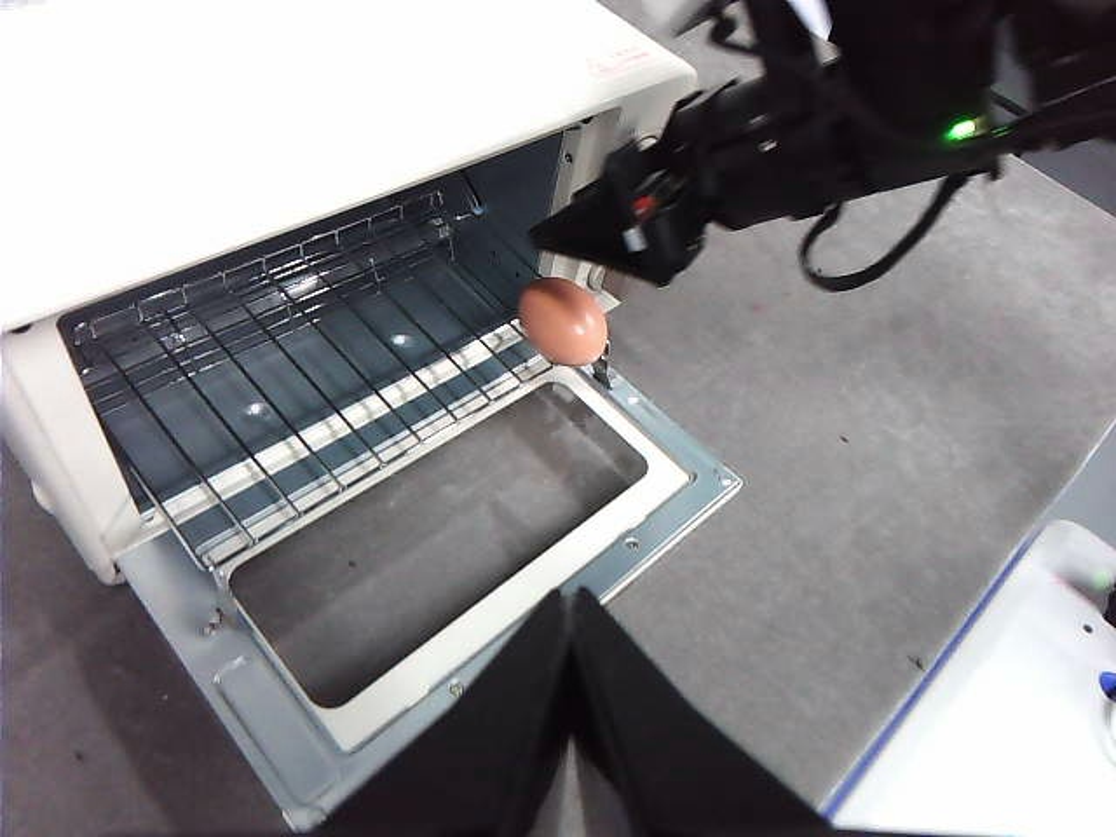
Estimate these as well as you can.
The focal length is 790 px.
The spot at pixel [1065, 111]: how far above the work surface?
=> Around 29.3cm
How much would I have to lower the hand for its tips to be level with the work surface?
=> Around 29.3cm
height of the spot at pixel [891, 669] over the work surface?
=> Around 0.0cm
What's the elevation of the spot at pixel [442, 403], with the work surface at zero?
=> Around 3.9cm
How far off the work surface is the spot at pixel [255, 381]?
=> Around 4.0cm
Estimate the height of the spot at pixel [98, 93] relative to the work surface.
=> Around 20.7cm
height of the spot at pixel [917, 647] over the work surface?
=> Around 0.0cm
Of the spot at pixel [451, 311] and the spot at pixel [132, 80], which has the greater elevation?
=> The spot at pixel [132, 80]
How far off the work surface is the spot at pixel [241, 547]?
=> Around 4.1cm
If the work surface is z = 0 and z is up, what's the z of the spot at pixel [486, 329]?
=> Around 4.1cm
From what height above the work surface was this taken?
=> Around 40.6cm
